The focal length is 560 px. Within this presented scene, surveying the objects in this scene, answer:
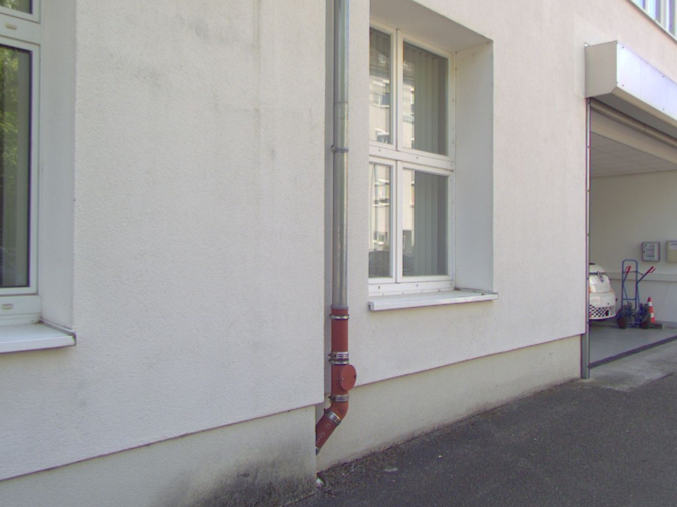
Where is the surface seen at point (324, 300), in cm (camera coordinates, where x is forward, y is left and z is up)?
(370, 10, -29)

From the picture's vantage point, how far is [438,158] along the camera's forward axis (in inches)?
213

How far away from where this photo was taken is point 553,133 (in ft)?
20.5

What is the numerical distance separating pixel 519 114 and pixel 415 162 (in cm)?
130

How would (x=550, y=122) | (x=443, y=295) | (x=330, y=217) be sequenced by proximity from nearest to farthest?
(x=330, y=217)
(x=443, y=295)
(x=550, y=122)

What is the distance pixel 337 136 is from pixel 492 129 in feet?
7.23

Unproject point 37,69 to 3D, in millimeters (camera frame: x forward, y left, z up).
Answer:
(2553, 1447, 856)

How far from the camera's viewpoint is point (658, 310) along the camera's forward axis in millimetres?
11924

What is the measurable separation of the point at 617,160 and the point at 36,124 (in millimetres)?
10802

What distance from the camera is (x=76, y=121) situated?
238 centimetres

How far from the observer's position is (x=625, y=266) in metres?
12.0

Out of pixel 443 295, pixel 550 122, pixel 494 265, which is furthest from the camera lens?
pixel 550 122

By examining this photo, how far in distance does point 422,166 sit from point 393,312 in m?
1.60

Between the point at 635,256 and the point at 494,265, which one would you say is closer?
the point at 494,265

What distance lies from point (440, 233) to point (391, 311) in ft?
6.27

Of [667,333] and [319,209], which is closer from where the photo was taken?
[319,209]

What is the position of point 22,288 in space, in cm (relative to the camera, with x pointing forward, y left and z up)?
(255, 151, -16)

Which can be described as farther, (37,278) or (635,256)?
(635,256)

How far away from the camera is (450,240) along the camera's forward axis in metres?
5.61

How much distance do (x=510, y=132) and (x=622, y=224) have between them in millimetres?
8264

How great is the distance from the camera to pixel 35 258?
2.62 meters

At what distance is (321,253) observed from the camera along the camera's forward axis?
3.72 m

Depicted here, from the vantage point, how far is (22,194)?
2537 mm
